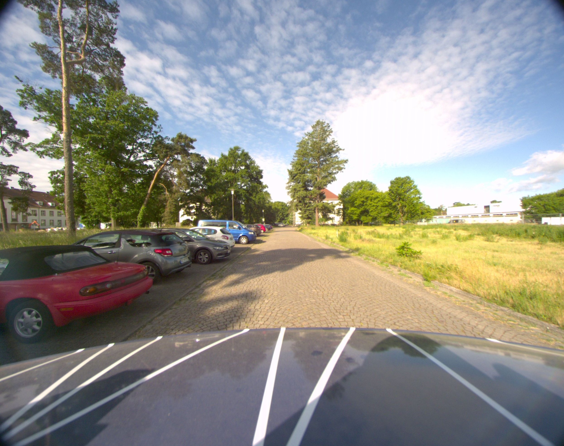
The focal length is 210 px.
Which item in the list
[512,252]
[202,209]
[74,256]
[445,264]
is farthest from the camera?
[202,209]

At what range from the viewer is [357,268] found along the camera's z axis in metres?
7.69

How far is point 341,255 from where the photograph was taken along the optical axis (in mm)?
10609

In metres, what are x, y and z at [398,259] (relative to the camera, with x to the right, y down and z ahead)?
(4.47, 1.40, 7.82)

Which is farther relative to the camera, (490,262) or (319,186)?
(319,186)

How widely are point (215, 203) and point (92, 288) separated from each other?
178ft

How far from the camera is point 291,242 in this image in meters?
17.8

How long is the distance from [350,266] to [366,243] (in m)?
6.10

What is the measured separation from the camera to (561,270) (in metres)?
6.27

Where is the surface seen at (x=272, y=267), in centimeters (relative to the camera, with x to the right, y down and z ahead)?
(-34, 171, 797)

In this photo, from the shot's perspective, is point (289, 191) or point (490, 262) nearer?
point (490, 262)

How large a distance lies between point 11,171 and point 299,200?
2192 inches

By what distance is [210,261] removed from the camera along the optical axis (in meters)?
8.24

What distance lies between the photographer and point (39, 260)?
130 inches

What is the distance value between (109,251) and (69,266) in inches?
79.9

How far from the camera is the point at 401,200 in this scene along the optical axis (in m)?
46.5

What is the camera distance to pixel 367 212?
2639 inches

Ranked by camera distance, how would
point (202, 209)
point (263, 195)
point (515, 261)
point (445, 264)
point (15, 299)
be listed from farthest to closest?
1. point (263, 195)
2. point (202, 209)
3. point (515, 261)
4. point (445, 264)
5. point (15, 299)

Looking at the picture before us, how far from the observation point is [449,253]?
947 cm

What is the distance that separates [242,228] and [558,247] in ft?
61.3

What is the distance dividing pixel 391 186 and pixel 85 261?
54.6 meters

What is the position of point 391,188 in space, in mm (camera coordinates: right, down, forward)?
(23853, -7597, 44666)

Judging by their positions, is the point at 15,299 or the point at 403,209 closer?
the point at 15,299
